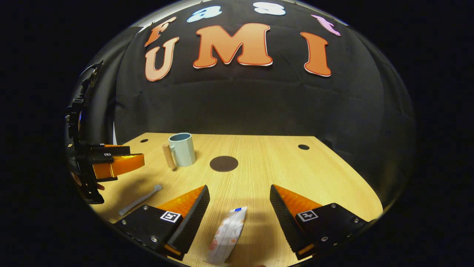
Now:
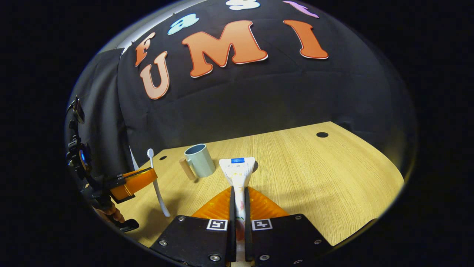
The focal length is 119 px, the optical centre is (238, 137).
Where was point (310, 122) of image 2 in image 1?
[294, 133]
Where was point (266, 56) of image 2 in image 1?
[271, 63]
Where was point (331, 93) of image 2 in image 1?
[322, 110]
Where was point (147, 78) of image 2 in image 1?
[151, 60]
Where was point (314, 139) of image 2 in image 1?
[295, 150]
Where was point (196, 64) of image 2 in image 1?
[202, 55]
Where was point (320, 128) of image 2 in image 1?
[303, 141]
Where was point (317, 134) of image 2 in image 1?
[298, 146]
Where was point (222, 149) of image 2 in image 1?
[204, 142]
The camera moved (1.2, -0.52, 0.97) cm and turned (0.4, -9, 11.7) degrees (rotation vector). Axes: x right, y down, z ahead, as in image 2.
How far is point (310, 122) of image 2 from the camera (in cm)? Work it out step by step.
Same point in image 1: (294, 133)
Lens distortion: too large to triangulate
Depth by eye ≈ 49.2 cm
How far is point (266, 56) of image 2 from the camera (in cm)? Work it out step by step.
Same point in image 1: (271, 63)
Lens distortion: too large to triangulate
Depth by eye ≈ 36.3 cm
